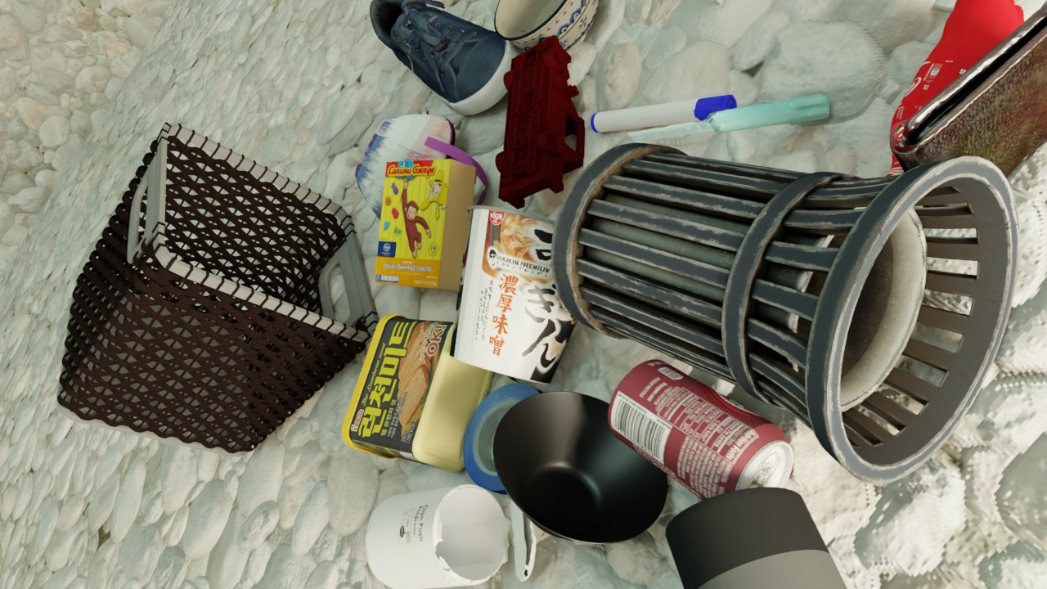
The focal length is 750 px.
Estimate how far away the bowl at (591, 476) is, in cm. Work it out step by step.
Edge pixels: (497, 475), (667, 475)
Real size: about 12.0 cm
Size in pixels = 667 - 497 = 170 px
Depth = focal length * real size / size in pixels = 750 * 12.0 / 170 = 52.9 cm
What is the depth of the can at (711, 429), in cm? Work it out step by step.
Edge pixels: (614, 391), (784, 487)
Real size: about 12.6 cm
Size in pixels = sqrt((784 - 614)^2 + (487 - 391)^2) = 195 px
Depth = focal length * real size / size in pixels = 750 * 12.6 / 195 = 48.5 cm
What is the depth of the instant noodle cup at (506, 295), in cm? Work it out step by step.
Edge pixels: (513, 210), (514, 379)
Real size: about 13.9 cm
Size in pixels = sqrt((514 - 513)^2 + (379 - 210)^2) = 169 px
Depth = focal length * real size / size in pixels = 750 * 13.9 / 169 = 61.7 cm
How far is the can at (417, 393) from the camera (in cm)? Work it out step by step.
Edge pixels: (441, 321), (395, 458)
Real size: about 13.2 cm
Size in pixels = sqrt((441 - 395)^2 + (458 - 321)^2) = 145 px
Depth = focal length * real size / size in pixels = 750 * 13.2 / 145 = 68.3 cm
